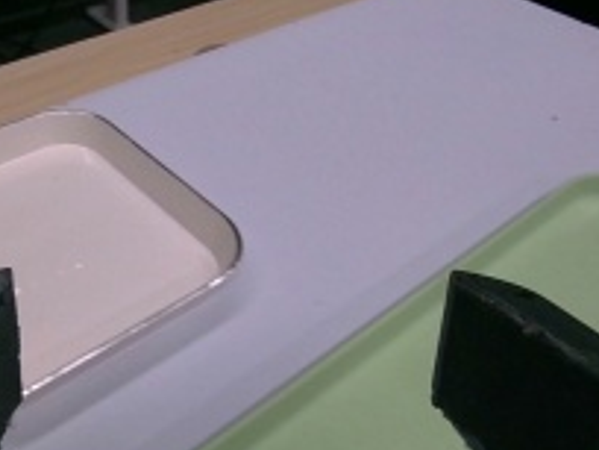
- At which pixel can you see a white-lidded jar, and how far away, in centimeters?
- Can't see any white-lidded jar
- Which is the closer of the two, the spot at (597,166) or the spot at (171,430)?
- The spot at (171,430)
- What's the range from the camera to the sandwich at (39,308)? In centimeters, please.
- No sandwich in view
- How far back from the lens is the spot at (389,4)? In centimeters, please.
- 55cm
